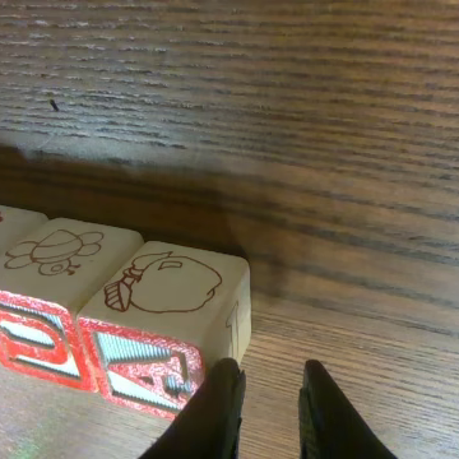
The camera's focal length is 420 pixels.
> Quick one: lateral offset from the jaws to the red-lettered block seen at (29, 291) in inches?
2.1 inches left.
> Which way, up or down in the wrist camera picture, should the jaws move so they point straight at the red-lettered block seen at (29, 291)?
Up.
